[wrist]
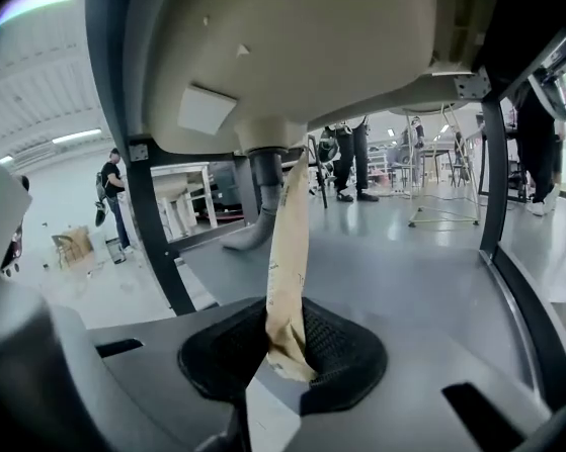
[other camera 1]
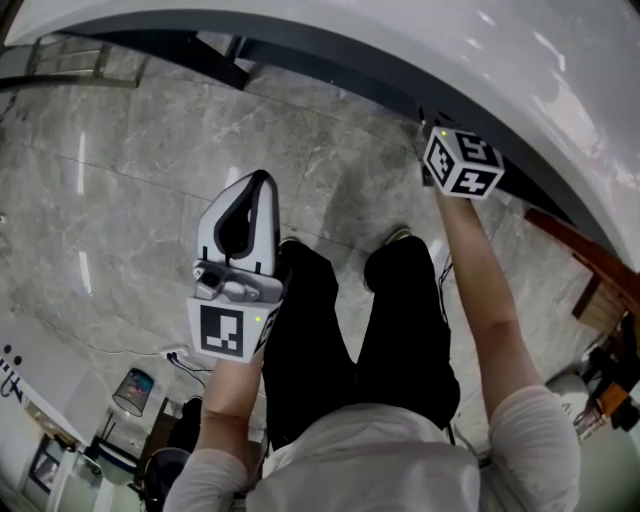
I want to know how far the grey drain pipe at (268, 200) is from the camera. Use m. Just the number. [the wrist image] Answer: 0.226
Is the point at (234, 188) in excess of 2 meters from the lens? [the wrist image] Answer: no
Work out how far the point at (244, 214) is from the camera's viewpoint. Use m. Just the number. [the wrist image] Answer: 0.549
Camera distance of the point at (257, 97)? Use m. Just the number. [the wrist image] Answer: 0.132
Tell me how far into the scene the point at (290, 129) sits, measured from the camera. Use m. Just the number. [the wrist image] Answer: 0.201
